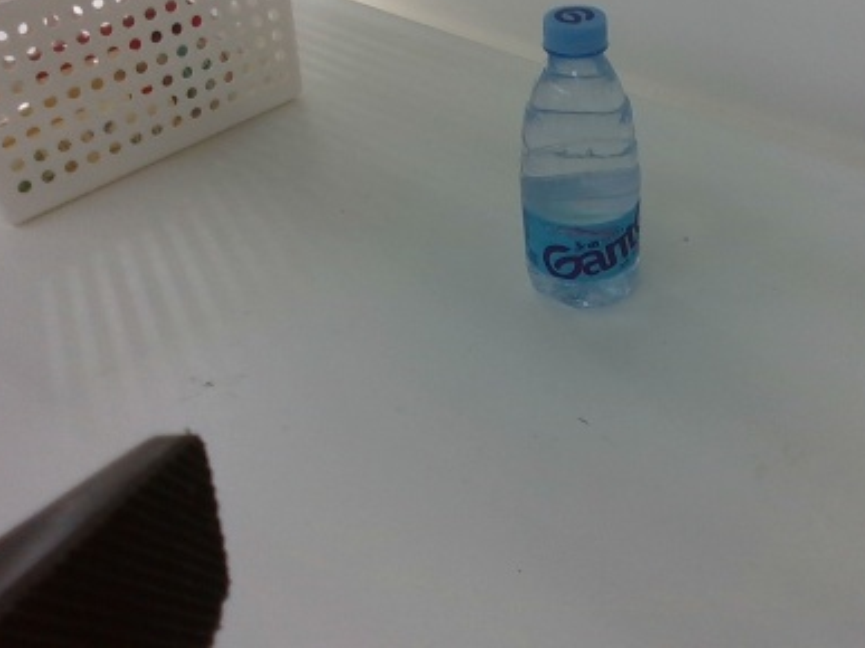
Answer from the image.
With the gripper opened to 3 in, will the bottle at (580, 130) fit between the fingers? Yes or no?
Yes.
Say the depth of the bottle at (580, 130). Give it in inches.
I'd say 20.0 in.
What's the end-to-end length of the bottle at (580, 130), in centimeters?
Approximately 16.5 cm.
